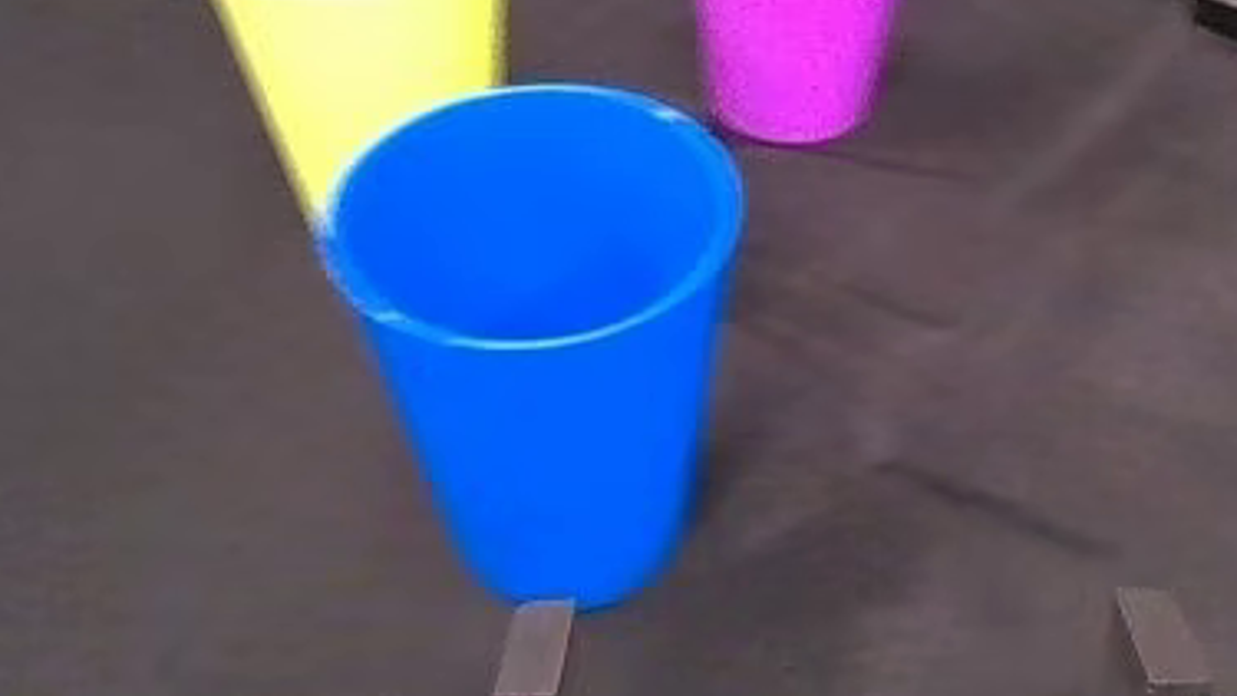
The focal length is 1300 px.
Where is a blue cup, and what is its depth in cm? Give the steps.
Location: (532, 235)
Edge pixels: (470, 564), (557, 87)
Apparent size = √((557 - 470)² + (564 - 87)²) = 485 px
Real size ≈ 8.7 cm
Distance = focal length × real size / apparent size = 1300 × 8.7 / 485 = 23.3 cm
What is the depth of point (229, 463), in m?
0.264
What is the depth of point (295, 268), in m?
0.308
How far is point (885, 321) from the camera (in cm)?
30.2
